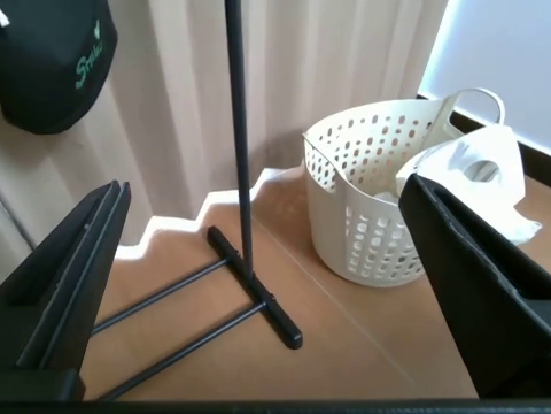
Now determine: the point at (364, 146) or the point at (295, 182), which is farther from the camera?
point at (295, 182)

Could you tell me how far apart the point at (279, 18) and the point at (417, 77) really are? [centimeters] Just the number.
70.8

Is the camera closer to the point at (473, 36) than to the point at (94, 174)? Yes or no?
no

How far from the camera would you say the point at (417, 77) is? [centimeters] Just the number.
142.4

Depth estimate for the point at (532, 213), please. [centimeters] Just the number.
119.2

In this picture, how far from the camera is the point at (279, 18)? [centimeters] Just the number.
92.1

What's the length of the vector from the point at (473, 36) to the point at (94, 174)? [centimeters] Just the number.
122.0

